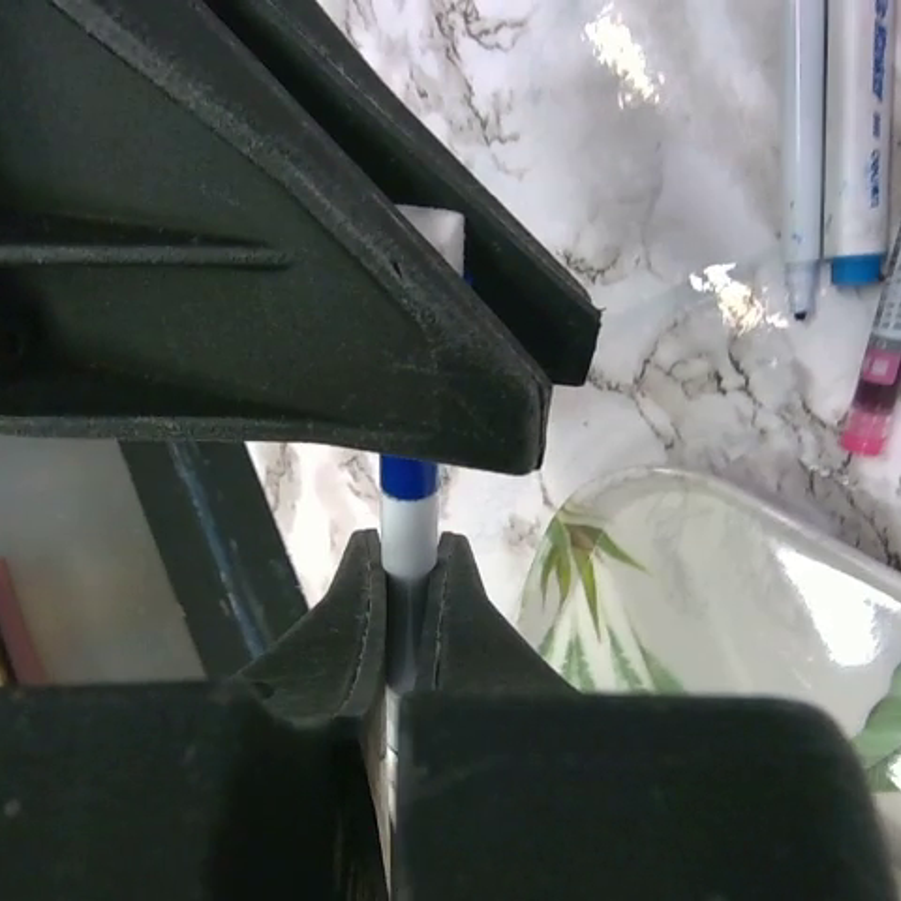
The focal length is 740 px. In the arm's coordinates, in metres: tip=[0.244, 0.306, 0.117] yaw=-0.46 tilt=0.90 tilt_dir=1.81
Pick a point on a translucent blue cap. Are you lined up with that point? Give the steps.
Translucent blue cap: at (858, 271)
Going straight down, the gripper lands at: (616, 468)
Gap right in the picture ≈ 0.058 m
Gap up in the picture ≈ 0.054 m
Picture right, in the arm's axes = (cos(yaw), sin(yaw)) = (cos(-0.46), sin(-0.46)) = (0.896, -0.444)
Picture up, in the arm's axes = (-sin(yaw), cos(yaw)) = (0.444, 0.896)
Move = gap right × picture right + gap up × picture up = 0.058 × (0.896, -0.444) + 0.054 × (0.444, 0.896) = (0.076, 0.023) m
Target = tip + move = (0.244, 0.306) + (0.076, 0.023) = (0.320, 0.329) m
Length of the move = √(0.076² + 0.023²) = 0.079 m
Lined up (within 0.02 m)? 0.079 ≥ 0.02, so no
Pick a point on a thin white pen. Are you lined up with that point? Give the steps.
Thin white pen: at (804, 36)
Going straight down, the gripper lands at: (616, 468)
Gap right in the picture ≈ 0.040 m
Gap up in the picture ≈ 0.108 m
Picture right, in the arm's axes = (cos(yaw), sin(yaw)) = (cos(-0.46), sin(-0.46)) = (0.896, -0.444)
Picture up, in the arm's axes = (-sin(yaw), cos(yaw)) = (0.444, 0.896)
Move = gap right × picture right + gap up × picture up = 0.040 × (0.896, -0.444) + 0.108 × (0.444, 0.896) = (0.084, 0.079) m
Target = tip + move = (0.244, 0.306) + (0.084, 0.079) = (0.328, 0.385) m
Length of the move = √(0.084² + 0.079²) = 0.115 m
Lined up (within 0.02 m)? 0.115 ≥ 0.02, so no
